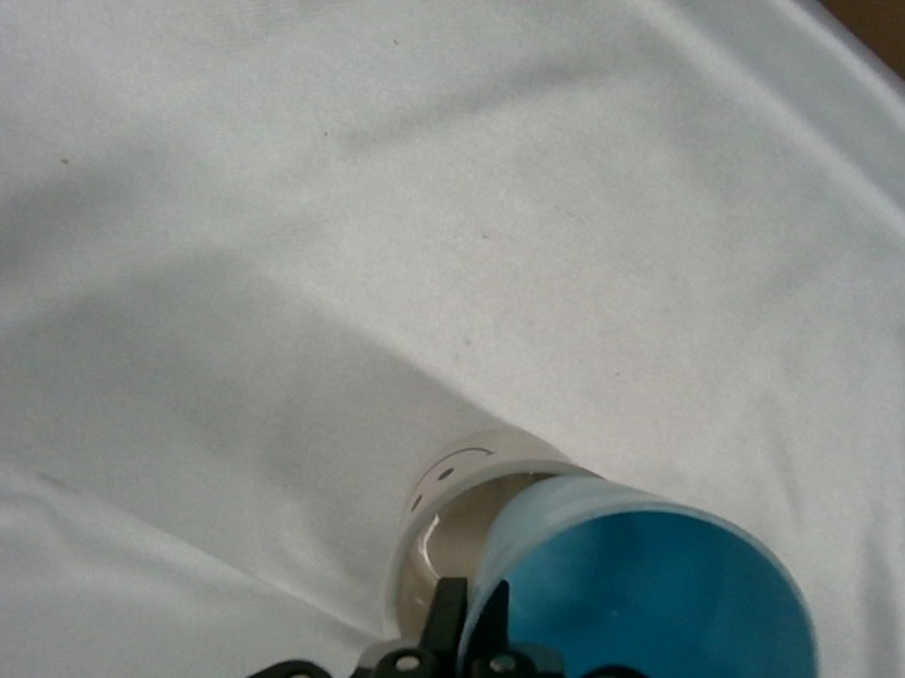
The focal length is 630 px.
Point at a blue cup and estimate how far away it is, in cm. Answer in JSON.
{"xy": [626, 576], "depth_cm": 21.9}
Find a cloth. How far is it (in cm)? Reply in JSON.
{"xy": [308, 242], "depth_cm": 26.5}
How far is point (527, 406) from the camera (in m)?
0.286
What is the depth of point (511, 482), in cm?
25.0
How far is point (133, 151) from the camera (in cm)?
25.1
